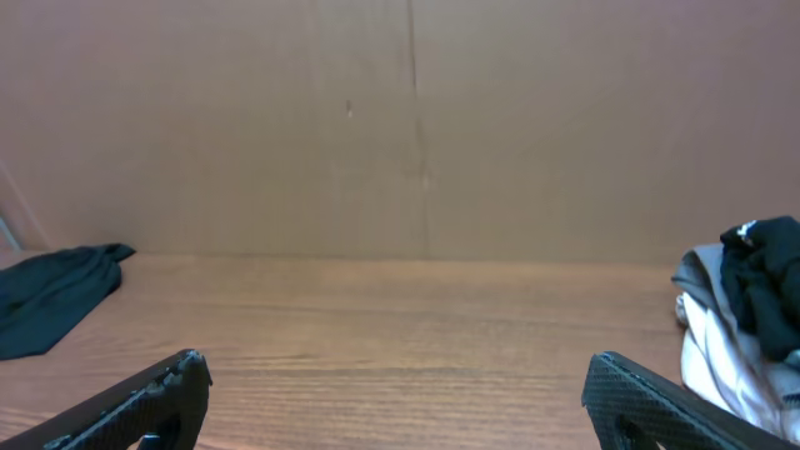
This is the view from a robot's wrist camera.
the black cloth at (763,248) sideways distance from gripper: Right 30 cm.
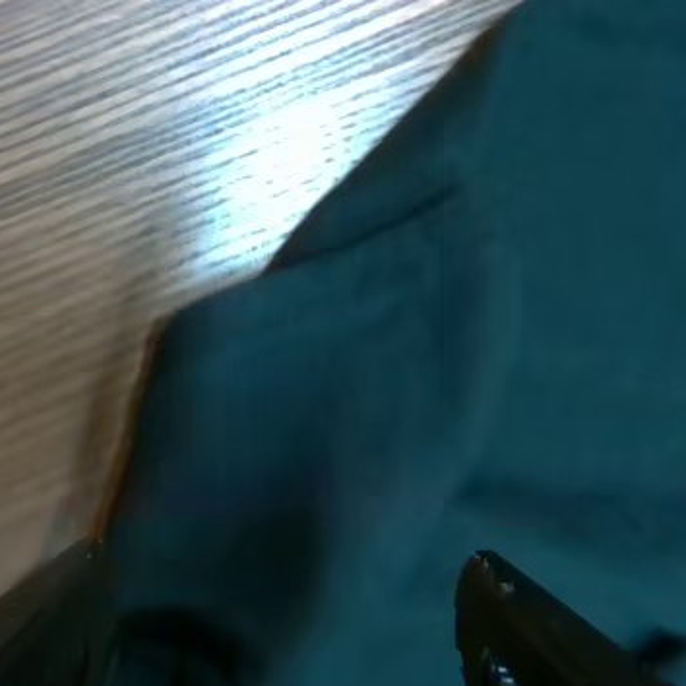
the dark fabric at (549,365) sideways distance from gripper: Right 8 cm.
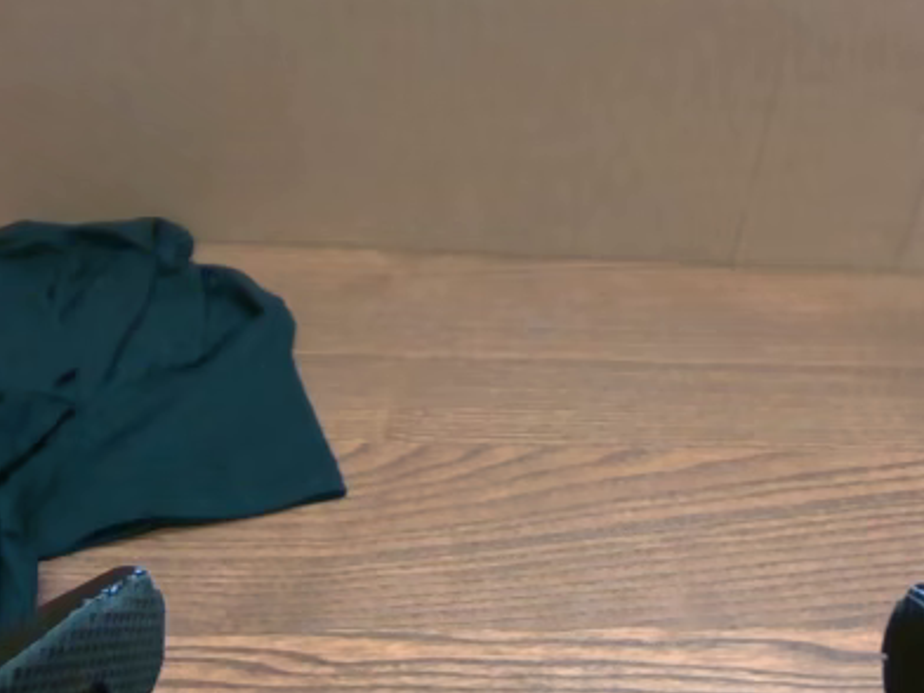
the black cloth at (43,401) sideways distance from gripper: Left 24 cm.
